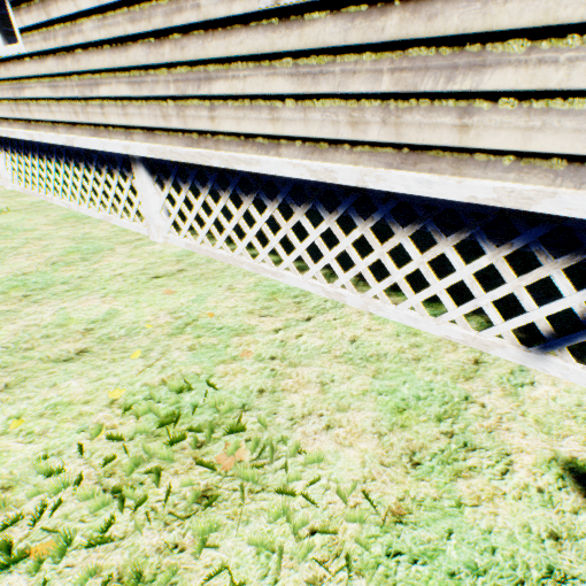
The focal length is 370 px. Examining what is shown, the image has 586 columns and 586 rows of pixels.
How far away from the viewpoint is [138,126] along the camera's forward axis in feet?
12.8

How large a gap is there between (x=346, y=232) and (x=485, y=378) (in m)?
2.89

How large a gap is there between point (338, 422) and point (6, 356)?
226 cm

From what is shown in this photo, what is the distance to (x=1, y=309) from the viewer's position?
10.3ft

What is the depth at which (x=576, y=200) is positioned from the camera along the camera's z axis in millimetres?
1648

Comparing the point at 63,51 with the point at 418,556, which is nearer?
the point at 418,556

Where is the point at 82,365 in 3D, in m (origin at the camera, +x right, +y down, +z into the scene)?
(-1.34, 0.48, 2.42)

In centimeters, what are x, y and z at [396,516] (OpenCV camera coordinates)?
(43, 91, 143)

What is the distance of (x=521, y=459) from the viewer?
1631 millimetres

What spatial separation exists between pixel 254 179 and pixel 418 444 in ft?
8.08

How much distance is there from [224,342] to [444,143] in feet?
6.07

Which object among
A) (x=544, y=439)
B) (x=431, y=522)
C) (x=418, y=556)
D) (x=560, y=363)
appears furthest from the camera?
(x=560, y=363)

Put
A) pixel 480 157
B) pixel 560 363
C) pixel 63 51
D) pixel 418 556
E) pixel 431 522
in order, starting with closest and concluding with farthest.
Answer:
pixel 418 556 < pixel 431 522 < pixel 480 157 < pixel 560 363 < pixel 63 51

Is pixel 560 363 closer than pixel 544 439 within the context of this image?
No

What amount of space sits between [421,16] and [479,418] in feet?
6.87

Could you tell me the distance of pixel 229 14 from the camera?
269 cm

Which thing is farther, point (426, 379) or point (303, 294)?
point (303, 294)

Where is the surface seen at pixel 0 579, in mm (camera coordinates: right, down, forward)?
(-1039, 1027, 1317)

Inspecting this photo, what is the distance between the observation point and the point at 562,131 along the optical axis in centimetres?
169

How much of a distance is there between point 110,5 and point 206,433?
12.5 ft

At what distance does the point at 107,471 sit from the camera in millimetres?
1697

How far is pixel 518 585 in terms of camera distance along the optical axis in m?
1.18

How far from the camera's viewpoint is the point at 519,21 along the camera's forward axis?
1.66m
